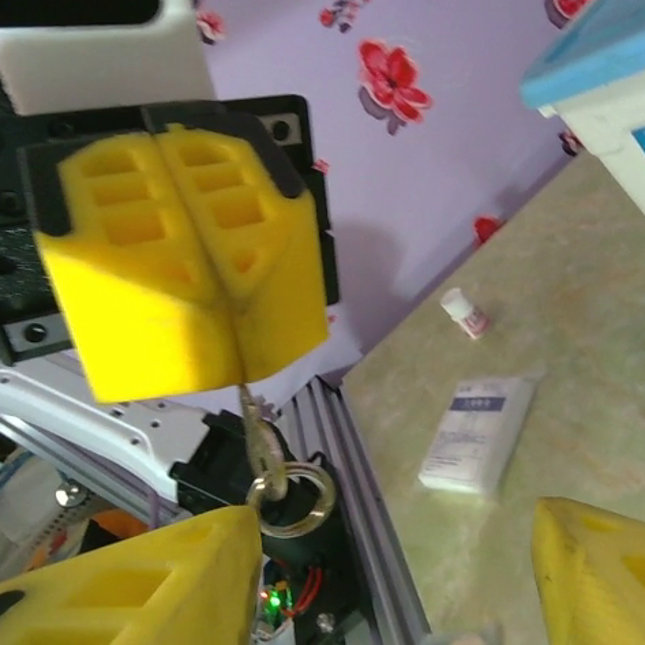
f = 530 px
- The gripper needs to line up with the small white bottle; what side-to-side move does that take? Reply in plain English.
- Around 3.0 inches right.
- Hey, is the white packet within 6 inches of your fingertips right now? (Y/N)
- N
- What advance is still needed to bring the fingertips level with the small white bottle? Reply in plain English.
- About 16.3 inches.
